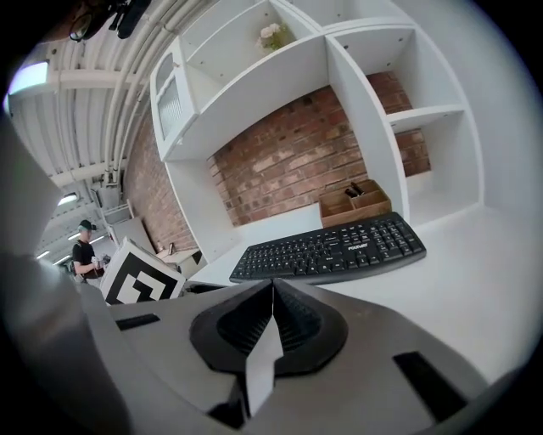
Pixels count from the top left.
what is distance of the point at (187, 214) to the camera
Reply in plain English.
The point at (187, 214) appears at a camera distance of 494 millimetres.
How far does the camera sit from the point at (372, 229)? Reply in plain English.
The depth of the point at (372, 229) is 231 millimetres.
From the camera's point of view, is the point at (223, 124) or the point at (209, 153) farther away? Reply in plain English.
Out of the point at (209, 153) and the point at (223, 124), the one further from the camera is the point at (209, 153).
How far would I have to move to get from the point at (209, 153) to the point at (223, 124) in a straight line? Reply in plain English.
The estimated distance from the point at (223, 124) to the point at (209, 153) is 231 millimetres.
